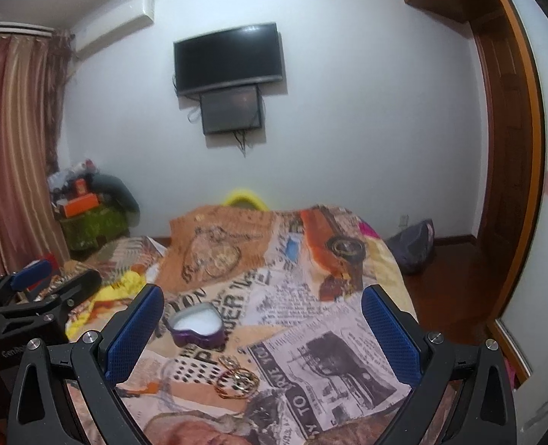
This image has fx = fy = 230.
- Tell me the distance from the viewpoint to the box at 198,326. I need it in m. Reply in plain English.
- Looking through the camera, the box at 198,326 is about 0.38 m away.
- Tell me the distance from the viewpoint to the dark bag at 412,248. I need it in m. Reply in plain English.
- Looking through the camera, the dark bag at 412,248 is about 1.35 m away.
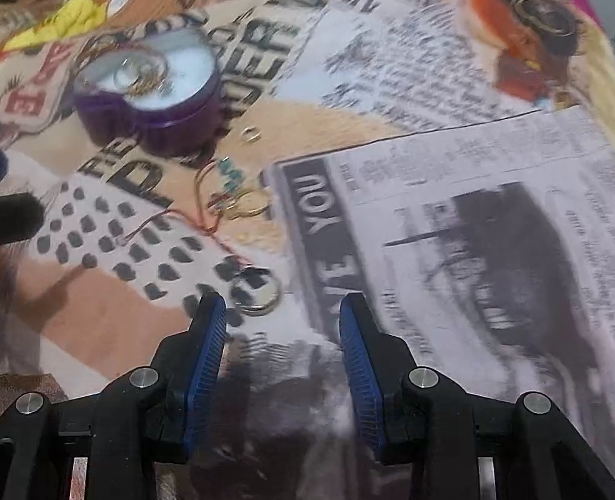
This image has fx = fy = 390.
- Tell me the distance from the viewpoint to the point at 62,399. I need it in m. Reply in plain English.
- Looking through the camera, the point at 62,399 is about 0.12 m away.
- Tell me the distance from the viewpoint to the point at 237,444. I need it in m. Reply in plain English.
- Looking through the camera, the point at 237,444 is about 0.11 m away.
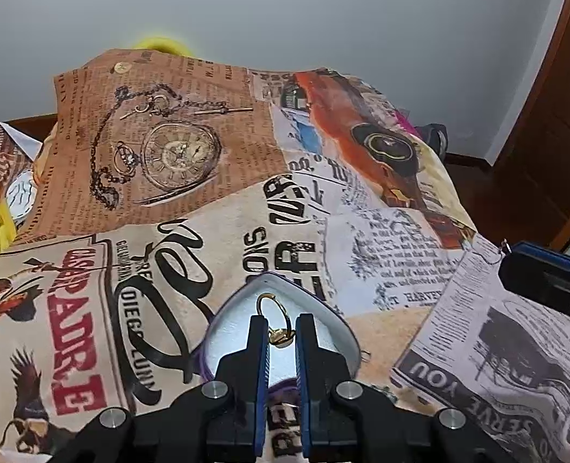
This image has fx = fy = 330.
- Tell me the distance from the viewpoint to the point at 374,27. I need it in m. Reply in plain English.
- Looking through the camera, the point at 374,27 is about 1.26 m away.
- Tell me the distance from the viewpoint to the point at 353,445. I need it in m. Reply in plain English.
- Looking through the camera, the point at 353,445 is about 0.06 m away.
